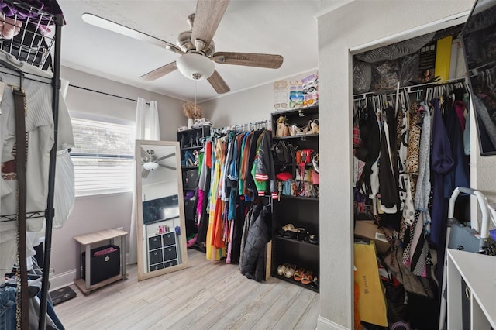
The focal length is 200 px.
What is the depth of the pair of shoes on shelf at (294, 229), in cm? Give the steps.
Edge pixels: (282, 227), (304, 230)
Physical span ≈ 26.8 cm
Span in the image = √((304 - 282)² + (230 - 227)²) = 22 px
Distance from the camera = focal length × physical span / span in the image = 200 × 26.8 / 22 = 243.6 cm
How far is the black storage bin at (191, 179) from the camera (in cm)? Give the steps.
Edge pixels: (190, 169), (190, 189)
Physical span ≈ 32.7 cm
Span in the image = 189 - 169 = 20 px
Distance from the camera = focal length × physical span / span in the image = 200 × 32.7 / 20 = 327.0 cm
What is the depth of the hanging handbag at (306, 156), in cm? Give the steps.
Edge pixels: (295, 154), (314, 154)
Physical span ≈ 19.5 cm
Span in the image = 314 - 295 = 19 px
Distance from the camera = focal length × physical span / span in the image = 200 × 19.5 / 19 = 205.3 cm
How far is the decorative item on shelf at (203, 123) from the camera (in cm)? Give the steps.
Edge pixels: (192, 126), (211, 124)
Physical span ≈ 30.0 cm
Span in the image = √((211 - 192)² + (126 - 124)²) = 19 px
Distance from the camera = focal length × physical span / span in the image = 200 × 30.0 / 19 = 315.8 cm
